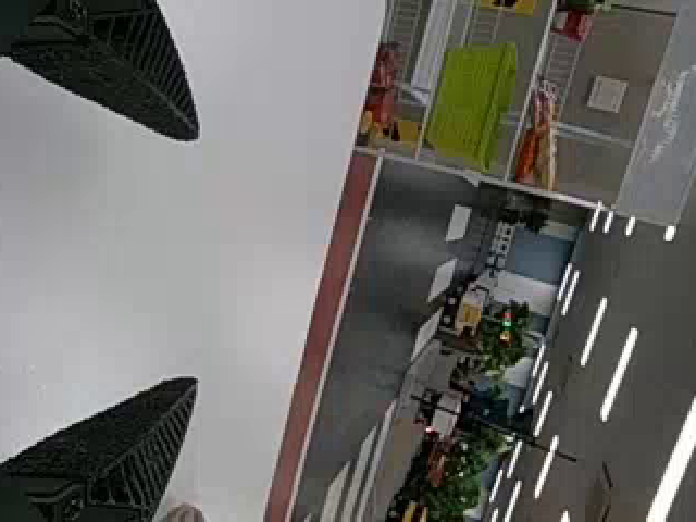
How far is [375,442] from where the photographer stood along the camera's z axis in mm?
5802

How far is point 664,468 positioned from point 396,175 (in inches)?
130.94

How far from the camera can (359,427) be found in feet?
15.975

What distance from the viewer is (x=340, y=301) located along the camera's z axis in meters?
3.319

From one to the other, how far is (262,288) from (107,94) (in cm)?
29.9

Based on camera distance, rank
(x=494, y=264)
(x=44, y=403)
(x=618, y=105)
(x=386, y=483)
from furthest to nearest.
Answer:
(x=494, y=264)
(x=386, y=483)
(x=618, y=105)
(x=44, y=403)

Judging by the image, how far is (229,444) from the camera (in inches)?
18.93

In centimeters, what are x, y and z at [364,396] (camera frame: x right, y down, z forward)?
(17.0, 135.8, 470.7)

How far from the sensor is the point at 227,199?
358mm

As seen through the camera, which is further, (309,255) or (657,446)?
(657,446)

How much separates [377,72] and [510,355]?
832.1 centimetres

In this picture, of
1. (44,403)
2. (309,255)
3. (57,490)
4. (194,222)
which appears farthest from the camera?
(309,255)

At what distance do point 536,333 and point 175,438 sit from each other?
10444 mm

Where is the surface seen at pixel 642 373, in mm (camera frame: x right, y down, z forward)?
(3211, 1225, 4869)

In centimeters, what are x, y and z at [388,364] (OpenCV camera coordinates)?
(46.0, 116.2, 528.4)

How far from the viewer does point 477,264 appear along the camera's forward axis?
971.5 centimetres

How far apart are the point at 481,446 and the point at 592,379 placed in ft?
9.550

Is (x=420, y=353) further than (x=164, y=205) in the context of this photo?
Yes

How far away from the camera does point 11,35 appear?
0.317ft

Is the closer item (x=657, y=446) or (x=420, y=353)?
(x=657, y=446)

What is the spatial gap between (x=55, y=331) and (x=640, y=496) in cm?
509.3

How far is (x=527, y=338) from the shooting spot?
31.479 feet

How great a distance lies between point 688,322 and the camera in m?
4.146
